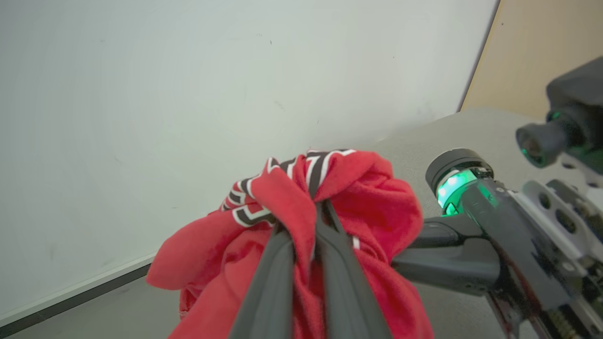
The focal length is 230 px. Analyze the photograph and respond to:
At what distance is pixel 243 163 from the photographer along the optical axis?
28.26 inches

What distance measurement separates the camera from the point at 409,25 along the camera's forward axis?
896 millimetres

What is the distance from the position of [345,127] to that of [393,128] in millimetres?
374

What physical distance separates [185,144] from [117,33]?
257 millimetres

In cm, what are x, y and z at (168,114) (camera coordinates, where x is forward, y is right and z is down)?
(53.1, -30.9, -15.2)

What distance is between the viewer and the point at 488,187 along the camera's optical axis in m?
0.139

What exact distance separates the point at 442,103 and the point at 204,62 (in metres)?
1.327

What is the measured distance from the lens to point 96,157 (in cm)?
48.0

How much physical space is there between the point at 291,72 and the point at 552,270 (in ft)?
2.295

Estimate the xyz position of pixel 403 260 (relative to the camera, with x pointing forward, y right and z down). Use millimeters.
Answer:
(108, 48, 39)

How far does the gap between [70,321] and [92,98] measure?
57.9 centimetres

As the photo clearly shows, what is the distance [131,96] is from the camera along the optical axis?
18.56 inches

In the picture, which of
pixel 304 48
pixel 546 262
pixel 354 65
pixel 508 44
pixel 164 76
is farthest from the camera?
pixel 508 44

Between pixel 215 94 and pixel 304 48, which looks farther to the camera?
pixel 304 48

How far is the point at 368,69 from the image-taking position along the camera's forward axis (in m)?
0.872

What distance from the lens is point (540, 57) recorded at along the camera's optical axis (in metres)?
0.862

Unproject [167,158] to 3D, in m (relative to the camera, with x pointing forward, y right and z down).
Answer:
(0.573, -0.336, -0.052)

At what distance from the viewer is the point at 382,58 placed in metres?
0.890

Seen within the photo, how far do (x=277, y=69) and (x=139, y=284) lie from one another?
0.747 meters

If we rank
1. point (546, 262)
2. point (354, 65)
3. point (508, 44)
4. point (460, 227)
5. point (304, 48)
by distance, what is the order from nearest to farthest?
point (546, 262) < point (460, 227) < point (304, 48) < point (354, 65) < point (508, 44)

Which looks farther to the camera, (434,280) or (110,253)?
(110,253)

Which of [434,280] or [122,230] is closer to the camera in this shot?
[434,280]

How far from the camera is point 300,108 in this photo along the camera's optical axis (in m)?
0.756
